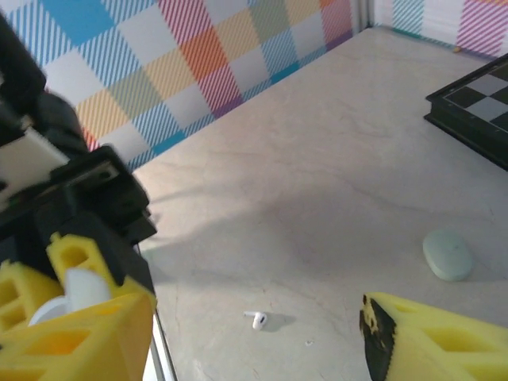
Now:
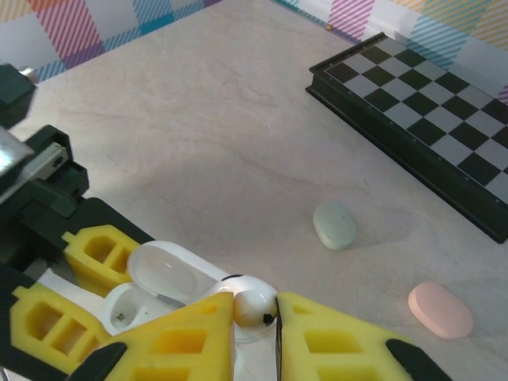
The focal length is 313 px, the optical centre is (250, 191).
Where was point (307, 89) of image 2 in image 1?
[426, 117]
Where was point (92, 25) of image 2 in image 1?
[234, 83]
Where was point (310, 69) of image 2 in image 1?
[427, 97]
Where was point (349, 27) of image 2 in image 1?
[482, 45]
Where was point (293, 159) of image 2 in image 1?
[406, 187]
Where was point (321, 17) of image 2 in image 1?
[447, 41]
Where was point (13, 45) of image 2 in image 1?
[182, 107]
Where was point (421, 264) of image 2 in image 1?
out of view
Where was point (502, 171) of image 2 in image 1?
out of view
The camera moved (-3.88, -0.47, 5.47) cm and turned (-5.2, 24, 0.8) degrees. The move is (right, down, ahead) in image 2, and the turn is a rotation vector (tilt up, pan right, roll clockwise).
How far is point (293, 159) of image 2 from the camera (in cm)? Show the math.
Same point in image 1: (406, 187)
Lens distortion: small
Without the rotation = (406, 187) rotated by (5.2, -24, -0.8) degrees = (264, 159)
Shift in x = 264 - 293 = -29 px
Pixels from centre = 264 - 250 = 14 px
Depth = (focal length × move right - pixels from centre × move ahead) / shift = (313 × (-3.88) - 14 × 5.47) / (-29) = (-1214.44 - 76.58) / (-29) = -1291.02 / (-29) = 44.5 cm
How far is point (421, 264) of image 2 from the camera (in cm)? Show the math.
Same point in image 1: out of view, so can't triangulate
Depth ≈ 36.5 cm
